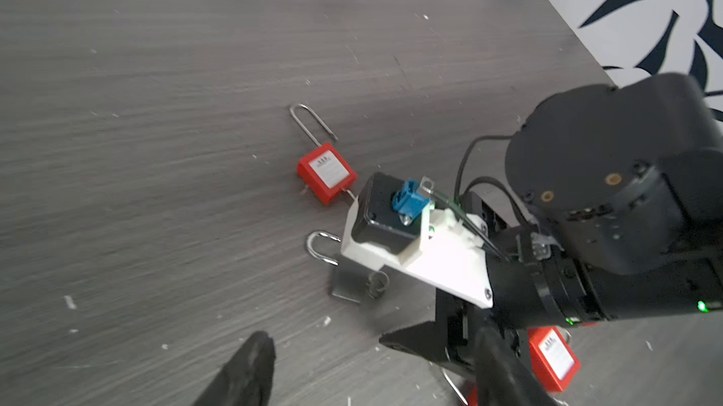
> Find the left/right offset of the lock seen at (325, 169) relative to the tips of the gripper. Use inches.
1.6 in left.
> Is the gripper going to be short of the lock seen at (325, 169) even after moving 3.8 in in the direction it points? Reply YES or NO.
YES.
